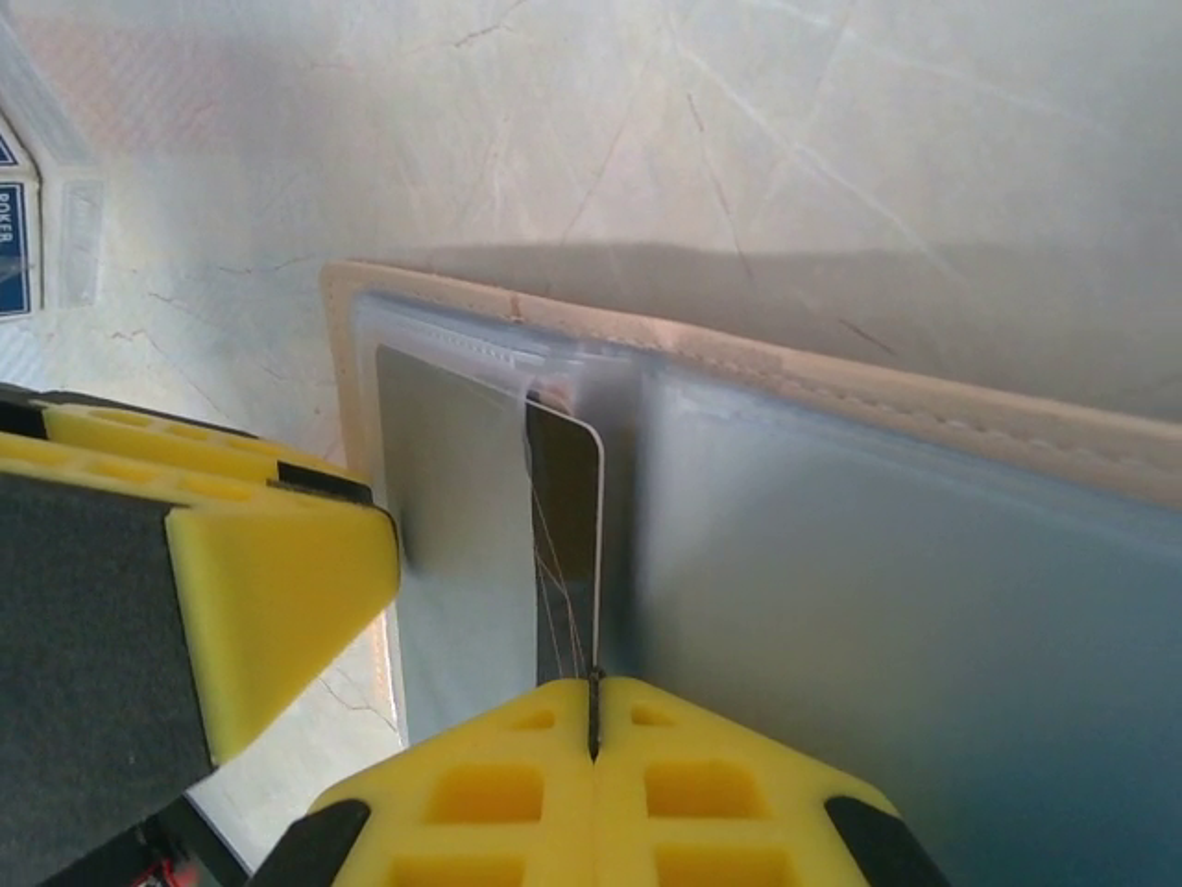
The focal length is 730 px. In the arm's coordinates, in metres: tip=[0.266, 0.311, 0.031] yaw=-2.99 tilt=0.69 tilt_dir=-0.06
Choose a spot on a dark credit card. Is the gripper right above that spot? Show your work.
Dark credit card: at (564, 538)
Spot straight below the gripper: (654, 668)
Error right in the picture ≈ -0.017 m
Error up in the picture ≈ 0.016 m
Picture right, in the arm's axes = (cos(yaw), sin(yaw)) = (cos(-2.99), sin(-2.99)) = (-0.989, -0.151)
Picture up, in the arm's axes = (-sin(yaw), cos(yaw)) = (0.151, -0.989)
Move = error right × picture right + error up × picture up = -0.017 × (-0.989, -0.151) + 0.016 × (0.151, -0.989) = (0.019, -0.013) m
Goal = tip + move = (0.266, 0.311) + (0.019, -0.013) = (0.285, 0.298) m
Distance to move = √(0.019² + (-0.013)²) = 0.023 m
Lined up (within 0.02 m)? 0.023 ≥ 0.02, so no
